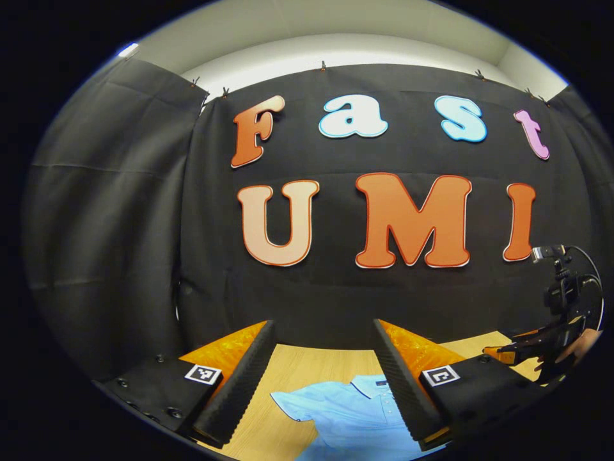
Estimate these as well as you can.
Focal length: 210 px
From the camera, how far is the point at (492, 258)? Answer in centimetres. 48.6
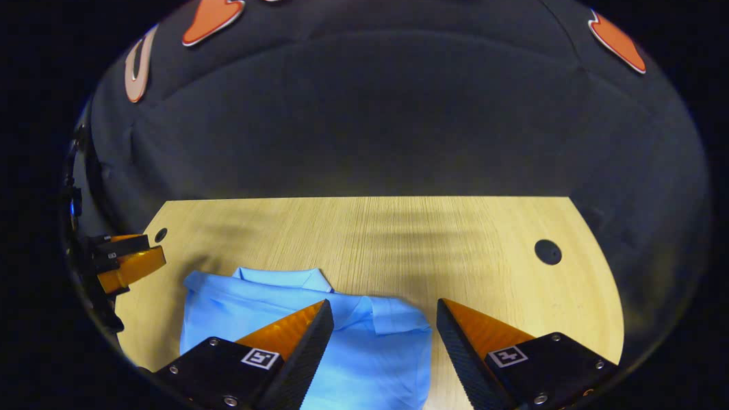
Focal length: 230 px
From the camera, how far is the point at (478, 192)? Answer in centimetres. 32.9
